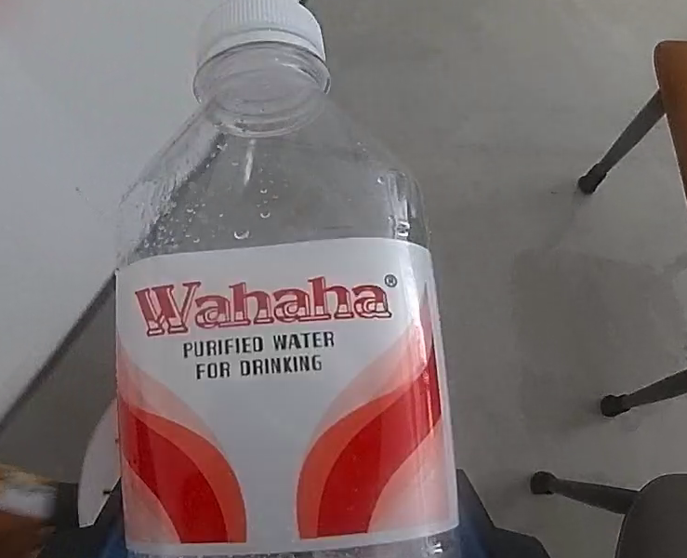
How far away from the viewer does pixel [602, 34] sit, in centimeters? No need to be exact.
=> 116 centimetres
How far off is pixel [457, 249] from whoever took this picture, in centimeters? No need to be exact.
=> 101 centimetres
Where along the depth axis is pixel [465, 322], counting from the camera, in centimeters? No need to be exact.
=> 97 centimetres
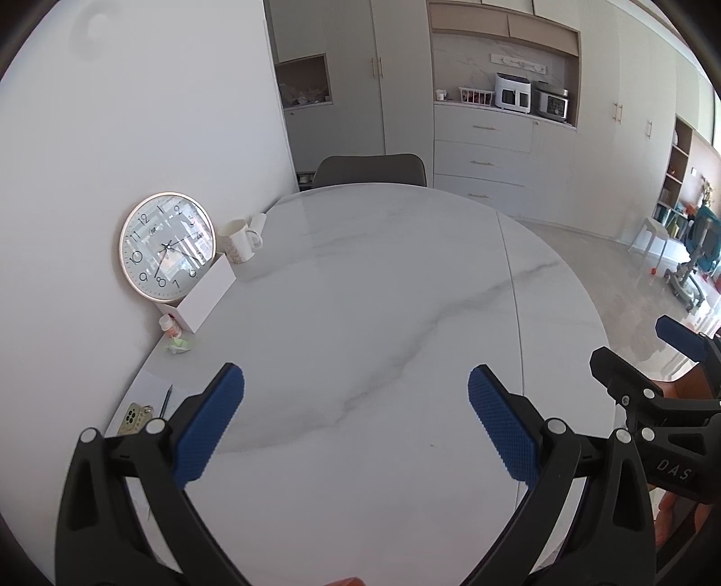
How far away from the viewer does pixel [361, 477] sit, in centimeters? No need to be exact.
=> 31 centimetres
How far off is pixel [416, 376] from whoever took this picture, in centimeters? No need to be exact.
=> 42 centimetres
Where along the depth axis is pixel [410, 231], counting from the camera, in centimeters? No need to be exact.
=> 70 centimetres
